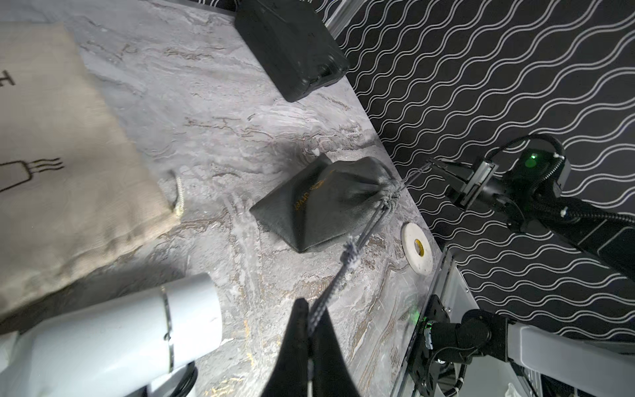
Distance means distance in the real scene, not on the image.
Input: Please compute the straight-line distance between the point at 479,176 and the point at 250,61. Roughly is fine. Don't use digits.
Output: nineteen inches
Input: Does the camera see the point at 373,31 from a shorter distance than the point at 423,339? Write 1 for yes and 0 for no.
Output: 0
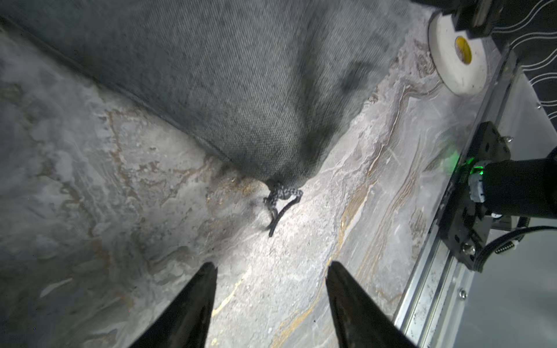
Input: Please compute the straight-line distance between the point at 298,290 and the point at 165,94. Roughly is fine. Don't use digits.
Output: seven inches
Input: Does the camera see the point at 51,205 from a shorter distance than the point at 262,304? Write 1 for yes and 0 for no.
Output: 1
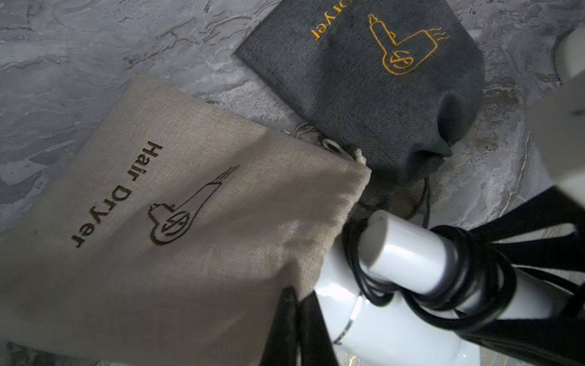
Input: Please compute the straight-line distance between the point at 494,345 and the point at 303,75. Roughly is fine. Don't use digits.
Output: nine inches
Input: Does the camera see the point at 116,180 from a shorter distance than the point at 421,297? Write 1 for yes and 0 for no.
Output: 0
